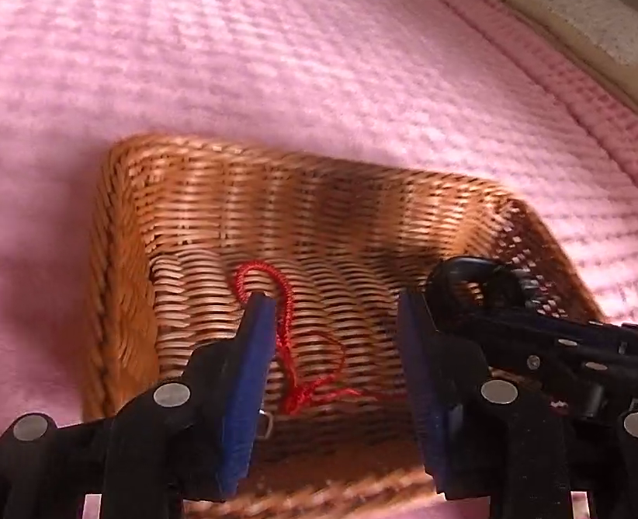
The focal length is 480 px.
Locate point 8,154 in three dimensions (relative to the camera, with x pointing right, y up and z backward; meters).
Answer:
(-0.200, 0.059, -0.255)

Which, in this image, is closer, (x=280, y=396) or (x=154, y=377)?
(x=154, y=377)

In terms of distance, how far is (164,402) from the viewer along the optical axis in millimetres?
83

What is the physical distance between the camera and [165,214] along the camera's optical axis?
9.87 inches

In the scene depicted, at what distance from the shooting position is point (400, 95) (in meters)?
0.52

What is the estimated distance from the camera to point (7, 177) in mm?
244

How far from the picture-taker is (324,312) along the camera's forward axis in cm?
26.5

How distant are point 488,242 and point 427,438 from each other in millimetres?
290

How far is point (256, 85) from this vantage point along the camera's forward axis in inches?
16.50

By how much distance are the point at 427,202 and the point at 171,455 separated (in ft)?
0.89

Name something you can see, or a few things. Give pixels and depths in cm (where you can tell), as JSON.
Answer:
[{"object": "wicker basket", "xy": [199, 200], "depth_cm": 25.8}, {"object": "red cord bracelet", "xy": [287, 311]}]

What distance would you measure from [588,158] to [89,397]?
2.419 feet

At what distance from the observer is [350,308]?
0.895 feet

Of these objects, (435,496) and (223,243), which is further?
(223,243)

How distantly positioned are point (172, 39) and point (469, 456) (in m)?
0.47

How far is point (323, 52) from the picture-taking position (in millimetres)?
531

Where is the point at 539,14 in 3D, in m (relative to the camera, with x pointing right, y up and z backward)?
(0.597, 0.643, -1.065)
